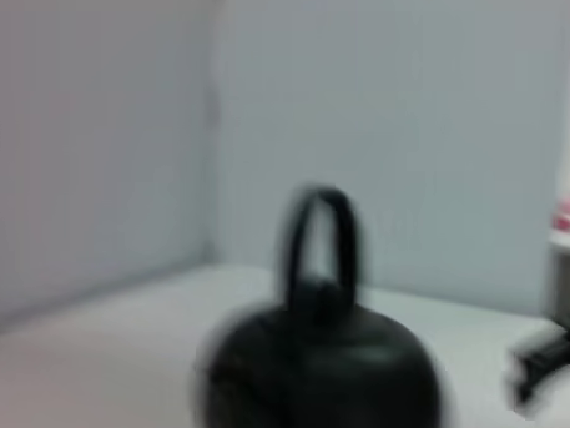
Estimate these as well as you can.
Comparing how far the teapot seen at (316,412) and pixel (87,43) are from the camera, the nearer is the teapot seen at (316,412).
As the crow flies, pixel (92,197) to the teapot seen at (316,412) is 45 cm.
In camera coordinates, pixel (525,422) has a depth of 50 cm.
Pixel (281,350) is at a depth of 37 cm.
